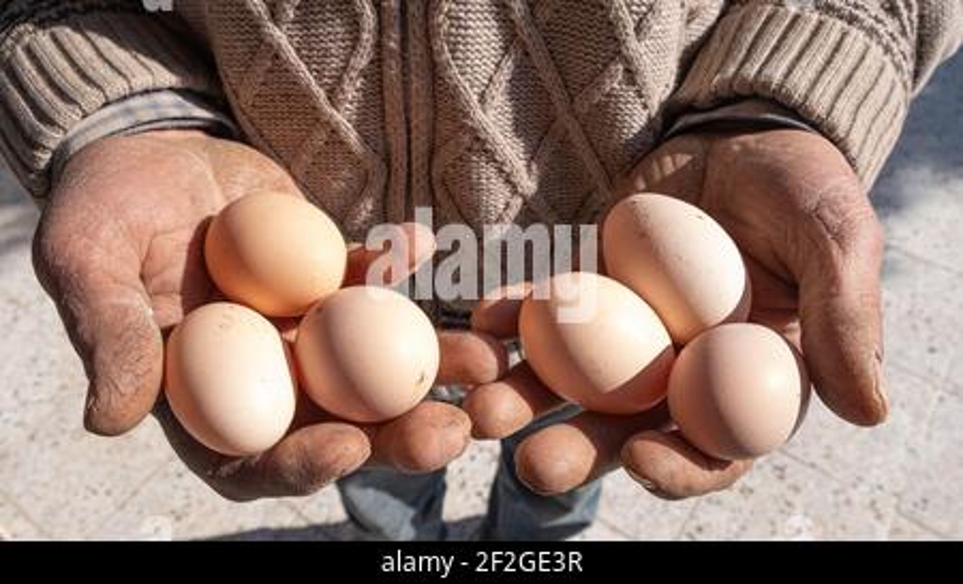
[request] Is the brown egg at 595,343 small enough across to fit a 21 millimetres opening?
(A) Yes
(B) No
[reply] (B) No
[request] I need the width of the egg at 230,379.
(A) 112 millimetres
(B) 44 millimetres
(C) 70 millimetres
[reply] (B) 44 millimetres
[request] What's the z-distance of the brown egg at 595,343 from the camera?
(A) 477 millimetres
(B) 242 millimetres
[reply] (A) 477 millimetres
